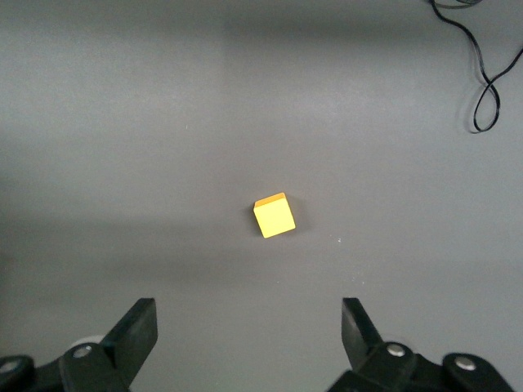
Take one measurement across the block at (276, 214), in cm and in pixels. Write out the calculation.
Physical size ≈ 5.4 cm
Edge pixels: (256, 221), (290, 210)
Size in the image = √((290 − 256)² + (221 − 210)²) = 36 px
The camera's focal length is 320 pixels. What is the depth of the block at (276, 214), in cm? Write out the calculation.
Distance from the camera = focal length × physical size / size in the image = 320 × 5.4 / 36 = 48.0 cm
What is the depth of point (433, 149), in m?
0.496
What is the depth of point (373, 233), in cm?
52.5
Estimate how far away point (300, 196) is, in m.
0.515
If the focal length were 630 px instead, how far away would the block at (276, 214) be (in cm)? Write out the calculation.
Distance from the camera = focal length × physical size / size in the image = 630 × 5.4 / 36 = 94.5 cm
